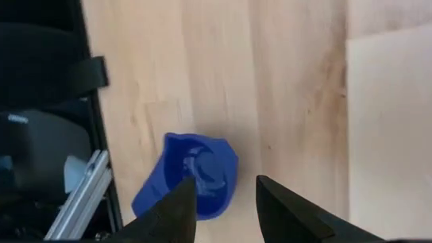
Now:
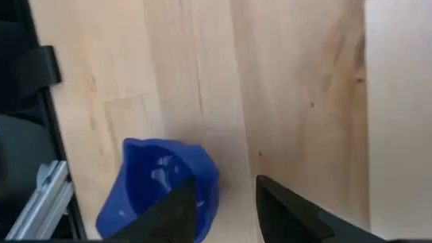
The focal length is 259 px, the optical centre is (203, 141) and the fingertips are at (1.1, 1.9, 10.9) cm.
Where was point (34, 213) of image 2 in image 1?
[80, 196]
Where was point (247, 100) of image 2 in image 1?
[261, 106]
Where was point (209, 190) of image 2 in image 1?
[228, 175]
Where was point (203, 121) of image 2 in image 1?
[227, 120]
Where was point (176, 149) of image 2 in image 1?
[207, 142]
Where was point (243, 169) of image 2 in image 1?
[256, 159]
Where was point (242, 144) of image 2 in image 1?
[256, 139]
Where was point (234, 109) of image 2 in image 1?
[251, 112]
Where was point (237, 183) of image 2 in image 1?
[251, 169]
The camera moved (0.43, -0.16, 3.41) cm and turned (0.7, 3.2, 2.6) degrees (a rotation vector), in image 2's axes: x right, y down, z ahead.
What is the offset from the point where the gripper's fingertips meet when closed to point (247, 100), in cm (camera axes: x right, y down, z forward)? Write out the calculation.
Same point in image 1: (261, 106)
Lens distortion: small
Corrected for the turn = (261, 106) rotated by (-0.7, -3.2, -2.6) degrees = (244, 107)
Disparity in y = 107 - 100 = 7 px, too small to triangulate
Estimated depth ≈ 9.9 cm
Right of the camera = (x - centre x) · depth / focal length = (247 - 203) · 9.9 / 259 = 1.7 cm
Down from the camera = (y - centre y) · depth / focal length = (100 - 141) · 9.9 / 259 = -1.6 cm
Offset = (right, down, depth) - fingertips = (1.7, -1.6, 9.9) - (1.1, 1.9, 10.9) = (0.6, -3.5, -1.0) cm
Between the fingers? no
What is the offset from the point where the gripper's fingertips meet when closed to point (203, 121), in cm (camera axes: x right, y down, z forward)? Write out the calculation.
Same point in image 1: (227, 120)
Lens distortion: small
Corrected for the turn = (227, 120) rotated by (-0.7, -3.2, -2.6) degrees = (212, 123)
Disparity in x = 212 - 203 = 9 px, too small to triangulate
Estimated depth ≈ 11.2 cm
Right of the camera = (x - centre x) · depth / focal length = (203 - 203) · 11.2 / 259 = 0.0 cm
Down from the camera = (y - centre y) · depth / focal length = (121 - 141) · 11.2 / 259 = -0.9 cm
Offset = (right, down, depth) - fingertips = (0.0, -0.9, 11.2) - (1.1, 1.9, 10.9) = (-1.1, -2.8, 0.3) cm
Between the fingers? no
